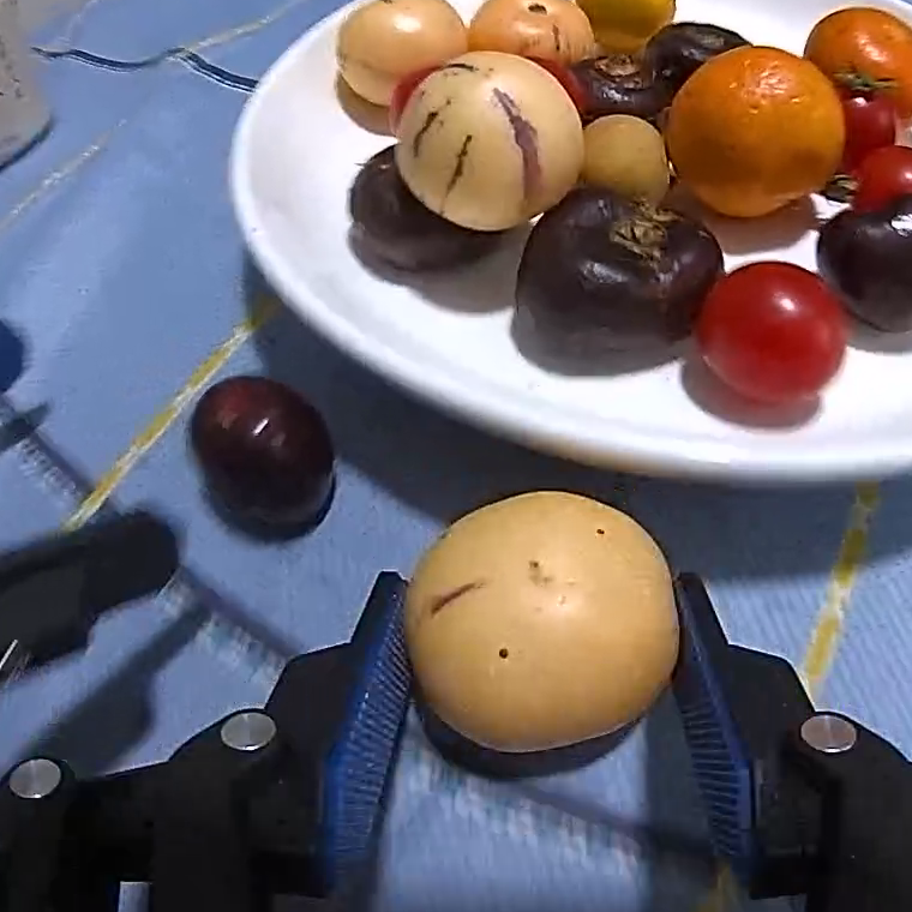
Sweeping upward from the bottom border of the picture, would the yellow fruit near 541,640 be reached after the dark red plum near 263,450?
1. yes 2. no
2
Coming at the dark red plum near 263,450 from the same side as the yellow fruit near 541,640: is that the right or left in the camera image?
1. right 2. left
1
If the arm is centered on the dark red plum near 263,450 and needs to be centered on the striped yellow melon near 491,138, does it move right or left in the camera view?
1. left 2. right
2
